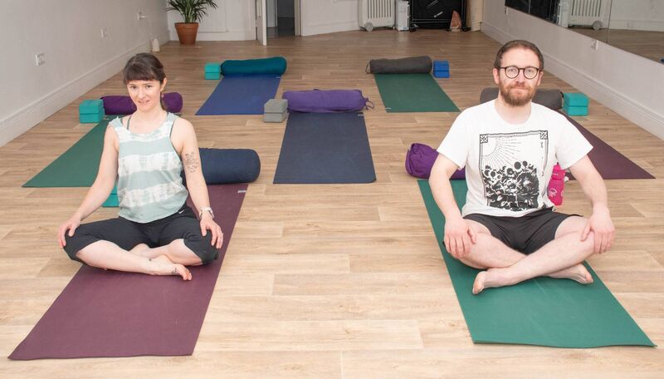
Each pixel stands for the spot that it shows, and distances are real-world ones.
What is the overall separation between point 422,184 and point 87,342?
1.87 m

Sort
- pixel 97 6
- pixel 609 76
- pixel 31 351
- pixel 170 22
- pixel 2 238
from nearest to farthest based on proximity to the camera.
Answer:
pixel 31 351 < pixel 2 238 < pixel 609 76 < pixel 97 6 < pixel 170 22

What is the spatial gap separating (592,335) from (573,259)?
0.31 m

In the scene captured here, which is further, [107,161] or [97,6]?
[97,6]

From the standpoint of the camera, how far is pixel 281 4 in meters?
11.2

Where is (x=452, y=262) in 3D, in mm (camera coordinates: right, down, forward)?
(450, 271, 2633)

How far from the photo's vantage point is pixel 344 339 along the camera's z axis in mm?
2143

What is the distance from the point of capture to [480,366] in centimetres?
199

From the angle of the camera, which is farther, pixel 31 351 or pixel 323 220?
pixel 323 220

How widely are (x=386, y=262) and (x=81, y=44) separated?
159 inches

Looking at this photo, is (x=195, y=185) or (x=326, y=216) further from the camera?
(x=326, y=216)

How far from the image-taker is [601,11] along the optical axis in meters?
5.24

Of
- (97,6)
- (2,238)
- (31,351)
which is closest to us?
(31,351)

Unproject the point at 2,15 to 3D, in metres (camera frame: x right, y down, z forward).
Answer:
(-2.01, -1.06, 4.31)

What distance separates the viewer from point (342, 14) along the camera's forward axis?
9.54 m

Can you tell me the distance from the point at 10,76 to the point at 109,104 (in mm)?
681

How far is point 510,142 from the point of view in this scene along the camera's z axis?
2441mm

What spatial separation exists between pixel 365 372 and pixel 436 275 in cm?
67

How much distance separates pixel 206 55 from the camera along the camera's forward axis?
7.64m

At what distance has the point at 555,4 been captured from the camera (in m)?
6.41

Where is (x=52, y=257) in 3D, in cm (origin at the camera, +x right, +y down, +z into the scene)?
(-108, 26, 273)

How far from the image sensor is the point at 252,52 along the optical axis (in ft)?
25.6

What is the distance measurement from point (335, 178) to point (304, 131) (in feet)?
3.17
